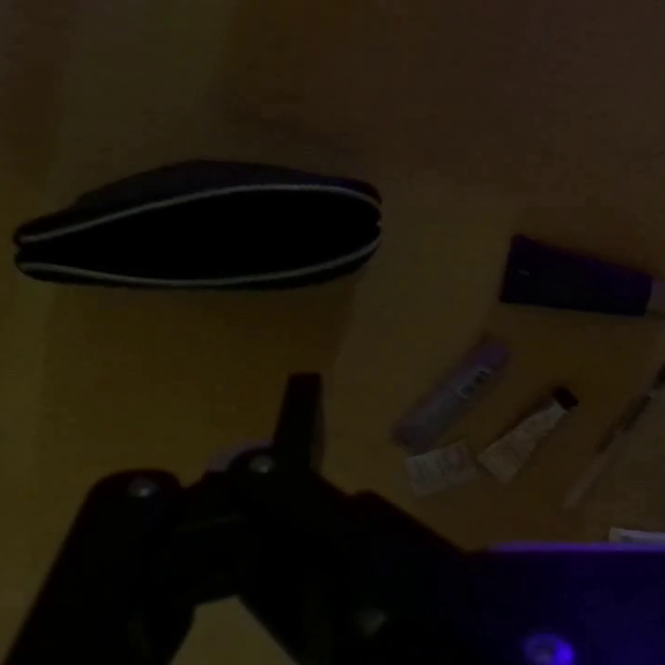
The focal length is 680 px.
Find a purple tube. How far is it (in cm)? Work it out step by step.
Location: (452, 394)
Edge pixels: (403, 448), (502, 341)
Apparent size = sqrt((502 - 403)**2 + (448 - 341)**2) = 146 px
True size ~ 10.5 cm
Depth = focal length * true size / apparent size = 680 * 10.5 / 146 = 48.9 cm
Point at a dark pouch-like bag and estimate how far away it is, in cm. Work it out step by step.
Location: (199, 235)
Edge pixels: (28, 221), (381, 227)
Apparent size = sqrt((381 - 28)**2 + (227 - 221)**2) = 353 px
True size ~ 17.4 cm
Depth = focal length * true size / apparent size = 680 * 17.4 / 353 = 33.5 cm
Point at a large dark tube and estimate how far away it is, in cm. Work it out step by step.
Location: (576, 278)
Edge pixels: (586, 312), (595, 255)
Apparent size = sqrt((595 - 586)**2 + (312 - 255)**2) = 58 px
True size ~ 3.9 cm
Depth = focal length * true size / apparent size = 680 * 3.9 / 58 = 45.7 cm
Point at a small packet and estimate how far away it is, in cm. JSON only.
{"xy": [439, 468], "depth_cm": 49.7}
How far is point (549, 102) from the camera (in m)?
0.433
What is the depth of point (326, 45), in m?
0.416
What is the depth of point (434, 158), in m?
0.438
